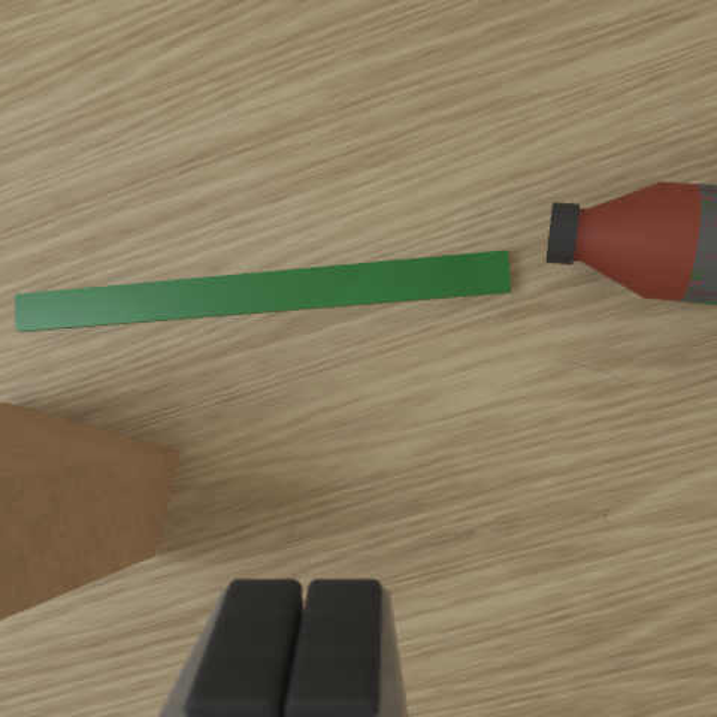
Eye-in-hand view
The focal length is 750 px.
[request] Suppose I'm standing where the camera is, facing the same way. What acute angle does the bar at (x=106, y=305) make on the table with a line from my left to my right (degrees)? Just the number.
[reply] 3
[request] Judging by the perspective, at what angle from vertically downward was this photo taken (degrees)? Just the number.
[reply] 13
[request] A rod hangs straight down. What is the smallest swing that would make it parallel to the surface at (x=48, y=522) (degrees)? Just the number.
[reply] 0
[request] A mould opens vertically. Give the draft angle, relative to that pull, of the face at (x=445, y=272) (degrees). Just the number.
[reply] 90
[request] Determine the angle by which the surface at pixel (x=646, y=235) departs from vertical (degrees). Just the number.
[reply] 64
